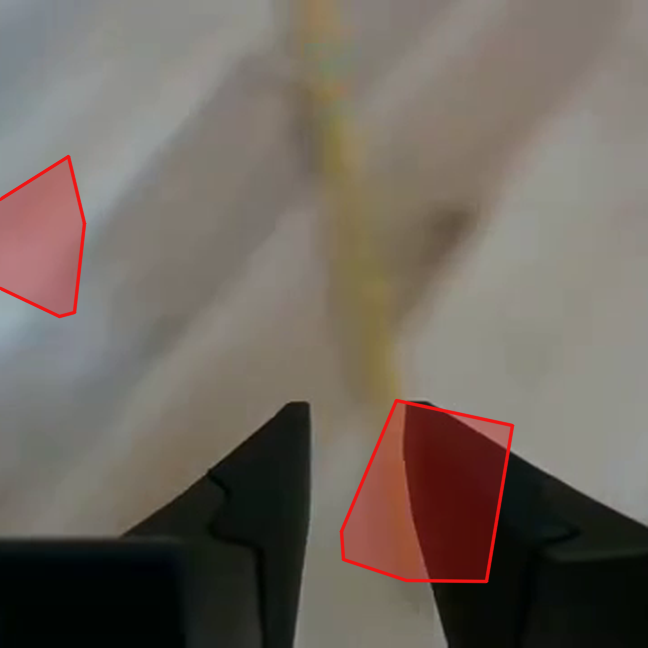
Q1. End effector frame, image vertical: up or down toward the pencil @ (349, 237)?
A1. Up

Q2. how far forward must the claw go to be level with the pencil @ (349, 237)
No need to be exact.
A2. About 6 cm

